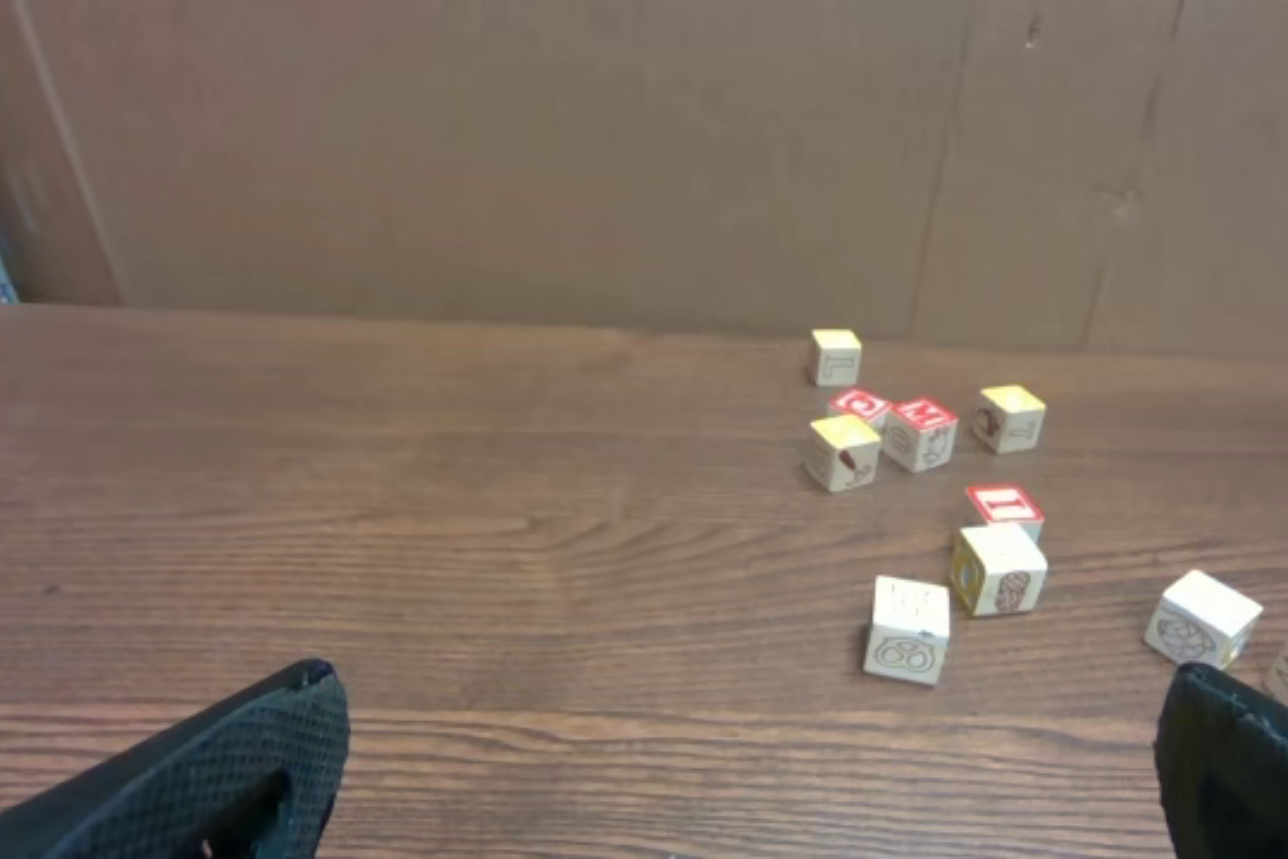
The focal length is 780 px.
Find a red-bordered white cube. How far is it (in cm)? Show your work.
Pixel: (921, 421)
Edge pixels: (913, 471), (925, 400)
Apparent span = √((925 − 913)² + (471 − 400)²) = 72 px
Real span ≈ 4.3 cm
Depth = focal length × real span ÷ apparent span = 780 × 4.3 ÷ 72 = 46.6 cm
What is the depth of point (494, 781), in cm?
26.7
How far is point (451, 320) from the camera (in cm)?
62.9
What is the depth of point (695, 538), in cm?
39.0
